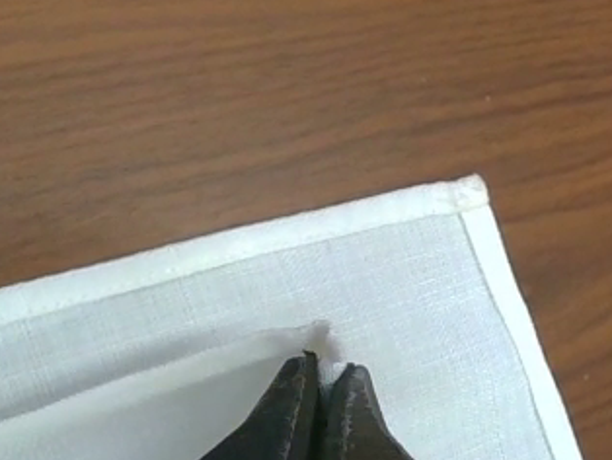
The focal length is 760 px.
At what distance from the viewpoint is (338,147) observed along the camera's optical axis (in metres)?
0.216

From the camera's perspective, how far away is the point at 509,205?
9.12 inches

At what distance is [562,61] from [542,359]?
0.319ft

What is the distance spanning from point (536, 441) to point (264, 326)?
0.093 meters

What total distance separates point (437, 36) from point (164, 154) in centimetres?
9.1

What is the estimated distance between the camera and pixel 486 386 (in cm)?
22.1

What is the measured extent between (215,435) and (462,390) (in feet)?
0.240

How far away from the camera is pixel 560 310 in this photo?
233mm

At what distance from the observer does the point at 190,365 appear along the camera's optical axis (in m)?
0.196

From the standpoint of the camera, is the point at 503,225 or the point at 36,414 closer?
the point at 36,414

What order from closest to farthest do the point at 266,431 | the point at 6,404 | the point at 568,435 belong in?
1. the point at 266,431
2. the point at 6,404
3. the point at 568,435

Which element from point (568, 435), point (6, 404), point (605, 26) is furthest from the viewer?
point (605, 26)

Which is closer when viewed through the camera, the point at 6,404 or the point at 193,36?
the point at 6,404

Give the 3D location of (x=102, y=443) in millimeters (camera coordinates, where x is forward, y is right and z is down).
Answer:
(187, -49, 52)

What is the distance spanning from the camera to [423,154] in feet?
0.736

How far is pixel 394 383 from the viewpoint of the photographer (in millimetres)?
212

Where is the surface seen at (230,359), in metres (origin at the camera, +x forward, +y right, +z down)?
(0.199, -0.019, 0.034)

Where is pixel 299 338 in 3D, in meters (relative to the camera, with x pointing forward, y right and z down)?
(0.205, -0.002, 0.029)

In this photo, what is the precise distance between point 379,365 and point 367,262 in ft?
0.096

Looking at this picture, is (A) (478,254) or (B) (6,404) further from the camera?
(A) (478,254)

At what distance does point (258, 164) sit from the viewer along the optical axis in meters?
0.208

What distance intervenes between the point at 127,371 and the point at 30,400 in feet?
0.075

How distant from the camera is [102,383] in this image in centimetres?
18.9
